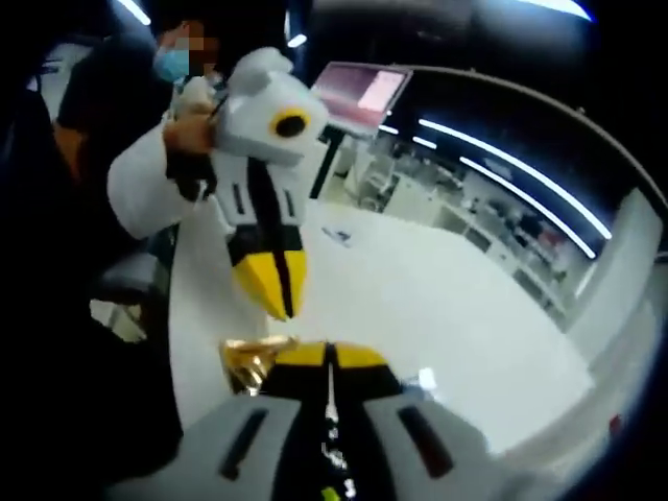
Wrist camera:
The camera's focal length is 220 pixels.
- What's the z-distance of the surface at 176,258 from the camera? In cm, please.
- 17.8 cm from the camera.
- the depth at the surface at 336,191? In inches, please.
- About 141.8 in from the camera.
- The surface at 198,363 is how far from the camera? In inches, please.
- 4.4 in, roughly.
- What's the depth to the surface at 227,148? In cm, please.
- 13.5 cm or so.
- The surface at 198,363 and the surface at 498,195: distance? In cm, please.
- The distance is about 508.0 cm.
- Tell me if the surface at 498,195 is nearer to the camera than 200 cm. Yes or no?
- no
